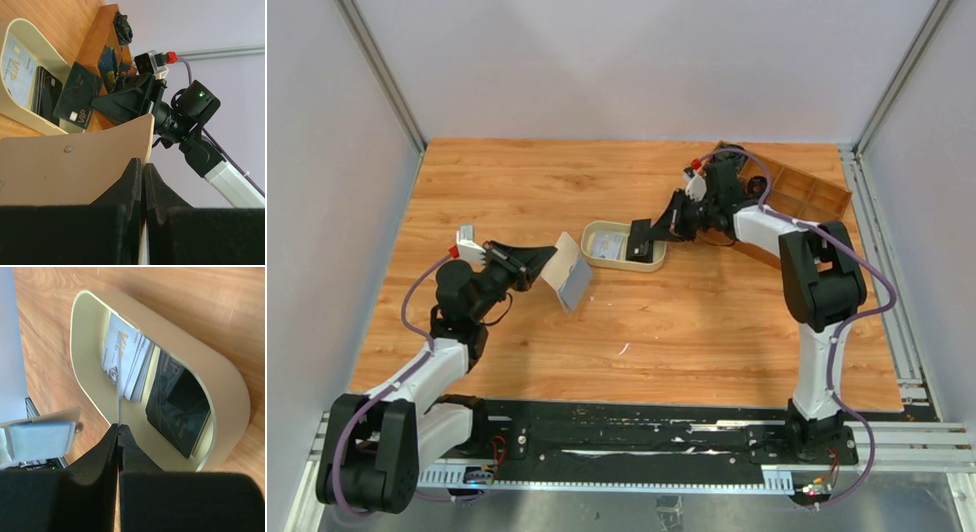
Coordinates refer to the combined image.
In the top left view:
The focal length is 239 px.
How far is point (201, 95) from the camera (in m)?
0.43
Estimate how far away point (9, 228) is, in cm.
3.2
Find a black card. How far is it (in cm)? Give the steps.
Position in the image: (79, 96)
Endpoints: (69, 121), (90, 71)
Span in pixels = √((90 - 69)² + (121 - 71)²) = 54 px
Real span ≈ 8.1 cm
Depth = focal length · real span / span in pixels = 239 · 8.1 / 54 = 35.8 cm
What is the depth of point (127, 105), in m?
0.39
